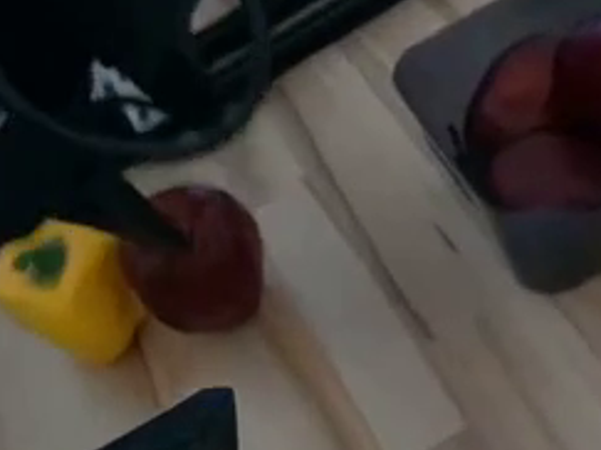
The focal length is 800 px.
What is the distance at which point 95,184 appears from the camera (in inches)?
13.12

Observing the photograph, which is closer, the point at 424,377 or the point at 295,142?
the point at 424,377

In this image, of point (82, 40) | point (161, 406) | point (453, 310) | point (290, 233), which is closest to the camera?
point (82, 40)

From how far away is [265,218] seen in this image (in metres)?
0.514

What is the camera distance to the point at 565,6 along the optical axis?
0.435 metres

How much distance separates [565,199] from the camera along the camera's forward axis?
1.196ft

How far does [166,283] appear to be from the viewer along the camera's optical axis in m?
0.415

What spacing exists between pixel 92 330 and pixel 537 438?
247 millimetres

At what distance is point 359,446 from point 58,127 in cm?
20.6

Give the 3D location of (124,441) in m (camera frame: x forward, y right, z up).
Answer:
(0.089, -0.019, -0.024)

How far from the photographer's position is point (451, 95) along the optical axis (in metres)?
0.422

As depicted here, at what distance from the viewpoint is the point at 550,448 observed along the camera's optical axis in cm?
35.7

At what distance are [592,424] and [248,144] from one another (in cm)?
30.4

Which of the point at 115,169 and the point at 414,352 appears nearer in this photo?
the point at 115,169

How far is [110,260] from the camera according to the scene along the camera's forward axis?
45.2 centimetres

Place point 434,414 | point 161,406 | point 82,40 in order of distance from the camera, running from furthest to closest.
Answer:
point 161,406
point 434,414
point 82,40

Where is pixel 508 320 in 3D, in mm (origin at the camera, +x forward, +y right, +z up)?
(405, 108, -49)

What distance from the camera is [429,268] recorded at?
1.456ft

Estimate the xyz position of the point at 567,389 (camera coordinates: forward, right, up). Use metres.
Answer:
(0.370, 0.129, -0.079)

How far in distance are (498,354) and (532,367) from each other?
0.019 meters

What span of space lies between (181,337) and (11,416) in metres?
0.114

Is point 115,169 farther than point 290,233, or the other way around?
point 290,233

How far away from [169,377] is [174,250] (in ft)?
0.363
